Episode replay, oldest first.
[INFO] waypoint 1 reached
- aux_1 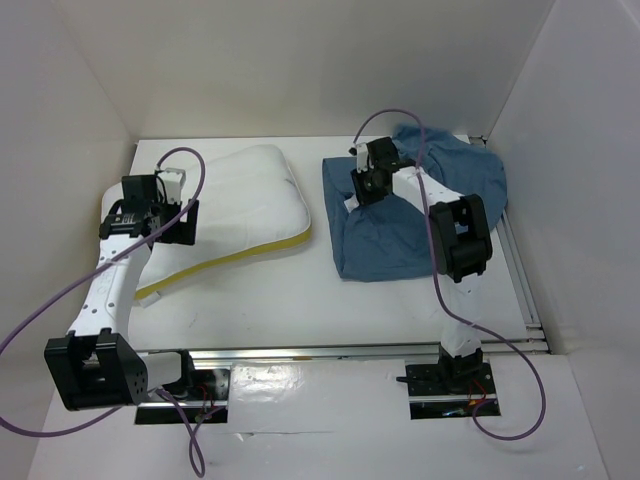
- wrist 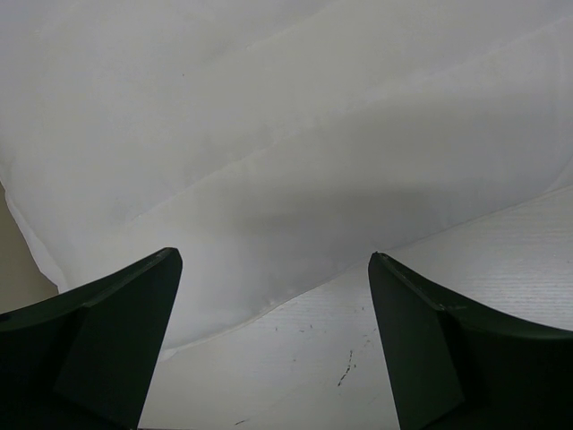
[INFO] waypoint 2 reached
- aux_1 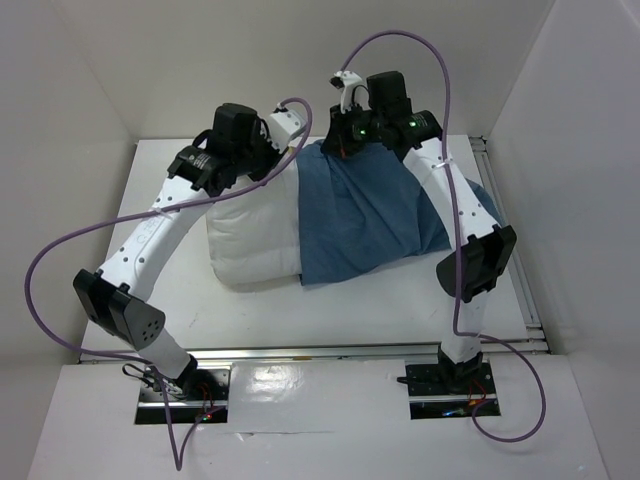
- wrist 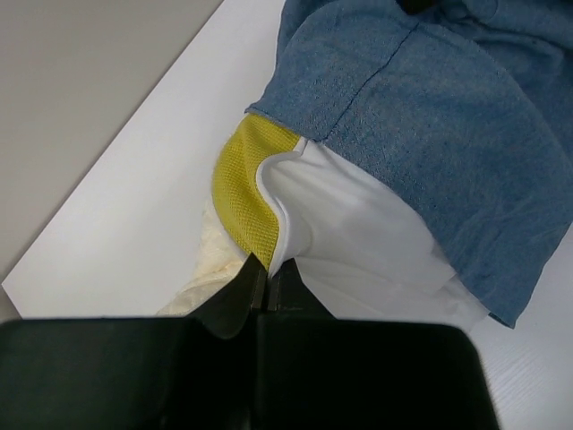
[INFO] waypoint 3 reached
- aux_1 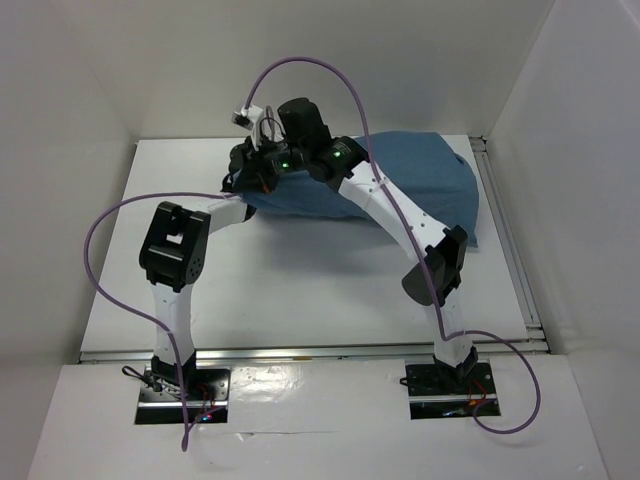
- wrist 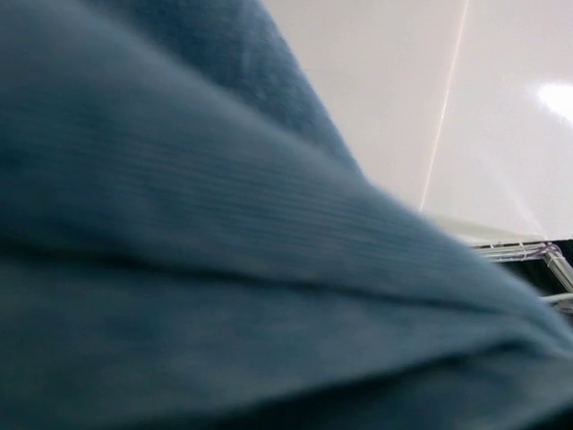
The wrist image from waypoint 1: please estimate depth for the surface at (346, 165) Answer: 20.4cm from the camera.
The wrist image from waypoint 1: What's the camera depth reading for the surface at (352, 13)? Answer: Estimated at 18.8cm.
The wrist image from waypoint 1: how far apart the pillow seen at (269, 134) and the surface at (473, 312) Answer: Roughly 15.4cm in a straight line.
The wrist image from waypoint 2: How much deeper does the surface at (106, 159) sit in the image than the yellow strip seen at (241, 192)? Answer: The gap is 40.2cm.
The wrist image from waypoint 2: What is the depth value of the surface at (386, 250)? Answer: The depth is 15.5cm.
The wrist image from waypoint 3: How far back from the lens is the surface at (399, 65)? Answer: The camera is 63.9cm from the surface at (399, 65).
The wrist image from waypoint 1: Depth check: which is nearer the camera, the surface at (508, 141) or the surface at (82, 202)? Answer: Pretty sure it's the surface at (508, 141).
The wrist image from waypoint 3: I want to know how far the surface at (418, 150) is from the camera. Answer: 76.2cm or so.
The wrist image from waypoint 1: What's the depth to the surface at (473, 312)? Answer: Its depth is about 8.2cm.
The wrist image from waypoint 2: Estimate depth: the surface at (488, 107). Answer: Maybe 14.6cm.
